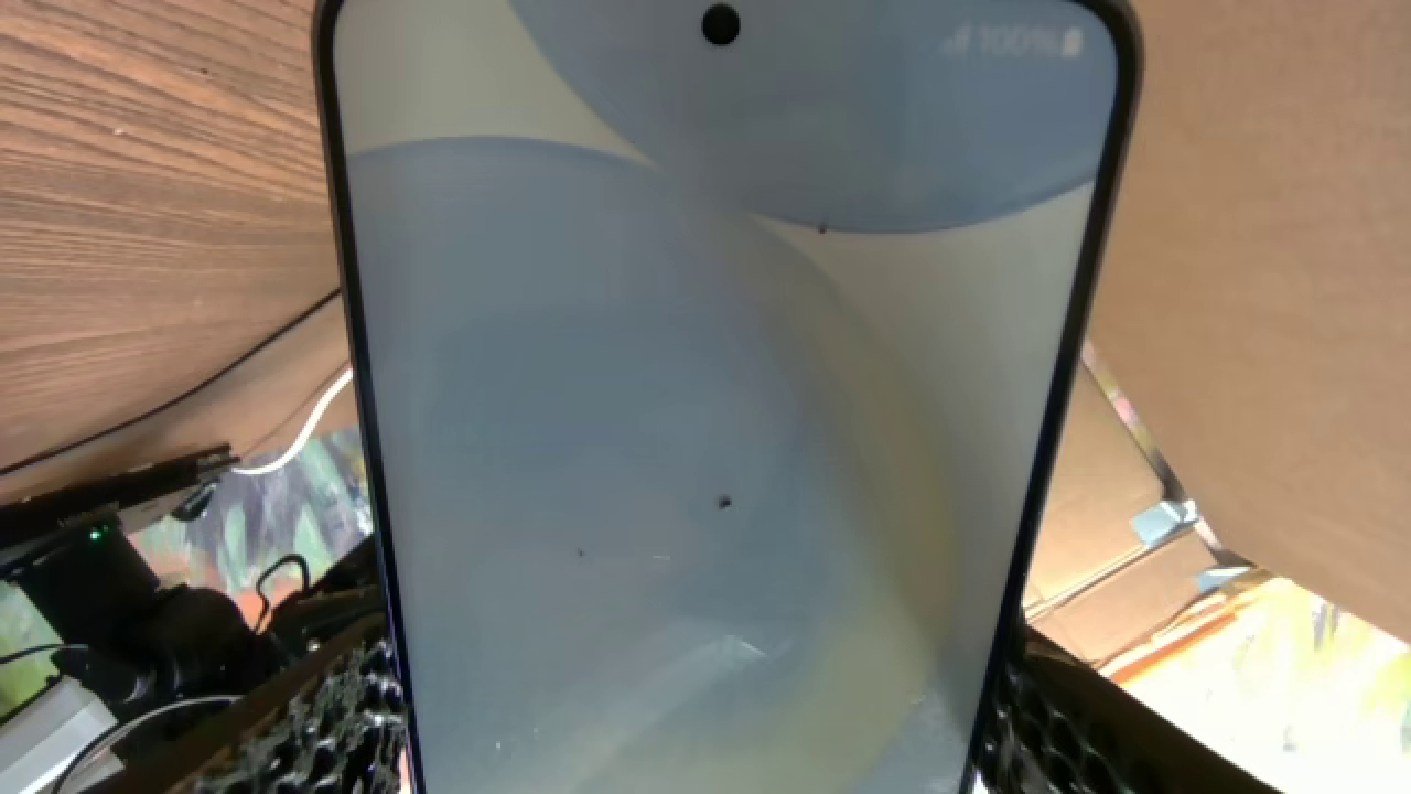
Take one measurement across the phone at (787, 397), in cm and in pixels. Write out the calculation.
Real size ~ 7.4 cm
Opposite edges: (360, 397), (1065, 397)
Apparent size = 1065 - 360 = 705 px
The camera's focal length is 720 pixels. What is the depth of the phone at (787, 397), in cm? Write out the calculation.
Depth = focal length * real size / apparent size = 720 * 7.4 / 705 = 7.6 cm
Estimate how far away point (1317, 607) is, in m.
0.932
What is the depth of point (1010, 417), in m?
0.074
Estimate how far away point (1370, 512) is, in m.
0.567
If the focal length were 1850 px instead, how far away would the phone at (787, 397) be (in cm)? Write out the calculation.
Depth = focal length * real size / apparent size = 1850 * 7.4 / 705 = 19.4 cm
